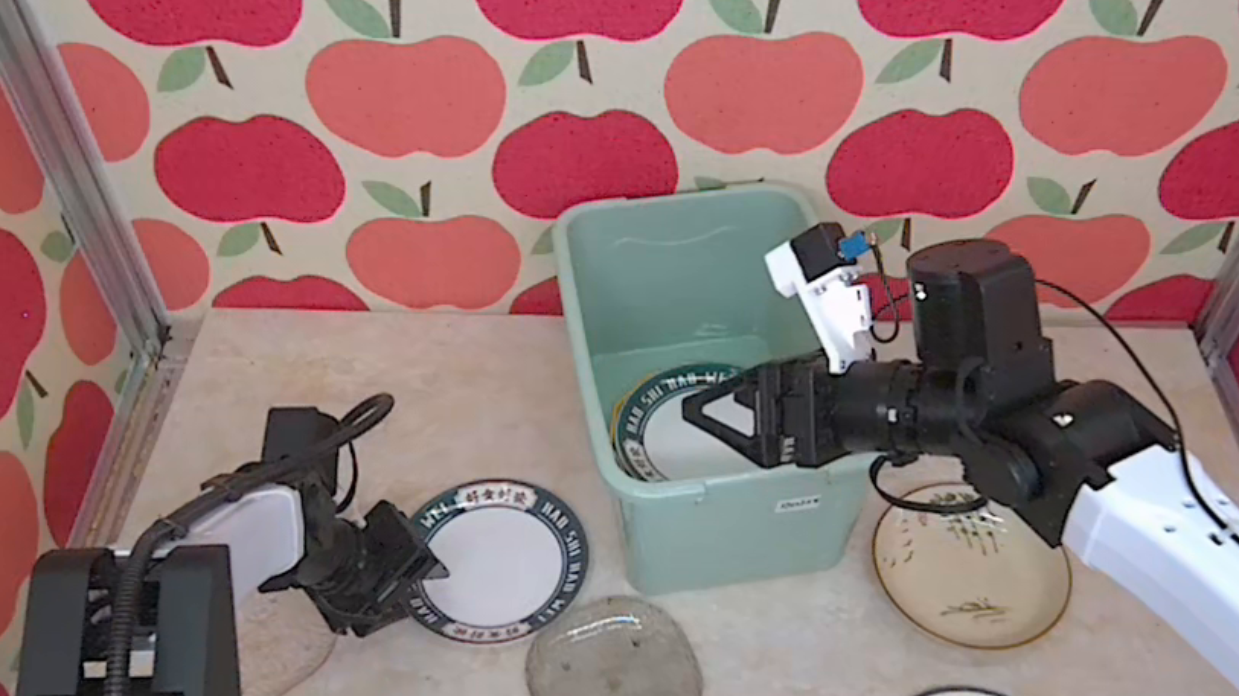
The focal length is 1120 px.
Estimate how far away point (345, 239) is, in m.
1.194
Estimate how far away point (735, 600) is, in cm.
101.8
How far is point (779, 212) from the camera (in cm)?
108.6
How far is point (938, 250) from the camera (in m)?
0.644
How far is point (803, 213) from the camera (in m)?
1.071
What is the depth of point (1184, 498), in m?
0.540
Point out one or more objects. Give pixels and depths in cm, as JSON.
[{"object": "grey clear glass plate", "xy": [610, 675], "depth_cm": 96.9}]
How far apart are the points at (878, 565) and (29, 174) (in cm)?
88.1
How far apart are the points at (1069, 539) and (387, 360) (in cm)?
80.8
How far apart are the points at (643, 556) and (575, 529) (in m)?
0.096
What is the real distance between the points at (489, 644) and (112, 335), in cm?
59.3
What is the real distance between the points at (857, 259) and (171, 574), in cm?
43.9
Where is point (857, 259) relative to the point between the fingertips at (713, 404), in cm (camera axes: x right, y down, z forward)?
8.5, -9.0, -6.5
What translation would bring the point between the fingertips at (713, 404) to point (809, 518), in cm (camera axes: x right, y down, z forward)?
9.6, 9.2, 18.0
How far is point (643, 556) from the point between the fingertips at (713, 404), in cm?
24.8
